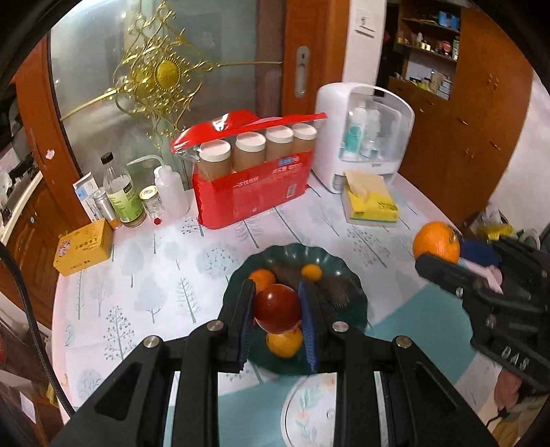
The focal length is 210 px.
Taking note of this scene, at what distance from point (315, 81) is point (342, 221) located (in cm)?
40.4

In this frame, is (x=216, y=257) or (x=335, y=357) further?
(x=216, y=257)

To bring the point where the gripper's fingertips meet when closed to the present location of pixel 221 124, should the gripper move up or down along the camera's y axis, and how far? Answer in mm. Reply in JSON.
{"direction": "up", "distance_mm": 222}

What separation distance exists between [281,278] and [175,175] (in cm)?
31.6

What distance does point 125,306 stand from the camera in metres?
0.320

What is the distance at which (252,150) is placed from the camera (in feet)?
1.161

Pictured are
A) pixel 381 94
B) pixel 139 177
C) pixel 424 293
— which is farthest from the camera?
pixel 381 94

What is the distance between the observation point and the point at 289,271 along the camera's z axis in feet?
1.133

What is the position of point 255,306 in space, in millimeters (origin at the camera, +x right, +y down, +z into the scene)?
(-10, 40, 111)

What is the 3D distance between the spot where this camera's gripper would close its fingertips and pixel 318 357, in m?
0.066

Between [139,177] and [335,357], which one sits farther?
[139,177]

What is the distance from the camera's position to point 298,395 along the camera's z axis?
0.247 metres

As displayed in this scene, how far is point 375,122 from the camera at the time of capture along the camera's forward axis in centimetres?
49.8

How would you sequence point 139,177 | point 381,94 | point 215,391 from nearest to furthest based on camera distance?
point 215,391, point 139,177, point 381,94

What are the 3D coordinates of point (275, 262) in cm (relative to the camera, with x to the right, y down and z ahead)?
(0.3, 5.5, 39.1)

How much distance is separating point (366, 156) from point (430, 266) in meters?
0.461

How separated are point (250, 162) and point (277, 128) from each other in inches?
3.62

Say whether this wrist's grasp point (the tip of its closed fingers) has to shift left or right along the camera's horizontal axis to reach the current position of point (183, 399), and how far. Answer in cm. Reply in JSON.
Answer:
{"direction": "left", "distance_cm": 2.6}

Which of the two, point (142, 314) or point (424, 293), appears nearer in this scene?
point (142, 314)

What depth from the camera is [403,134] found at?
1.508 ft

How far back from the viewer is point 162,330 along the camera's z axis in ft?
0.990

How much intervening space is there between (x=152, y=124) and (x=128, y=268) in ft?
1.170

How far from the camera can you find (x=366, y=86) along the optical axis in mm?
383

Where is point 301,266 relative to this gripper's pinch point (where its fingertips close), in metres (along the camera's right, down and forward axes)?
(0.052, 0.028, 0.263)

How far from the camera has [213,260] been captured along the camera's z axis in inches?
15.98

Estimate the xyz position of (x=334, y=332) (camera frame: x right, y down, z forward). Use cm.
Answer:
(2.4, 3.9, 7.5)

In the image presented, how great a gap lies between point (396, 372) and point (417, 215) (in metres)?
0.613
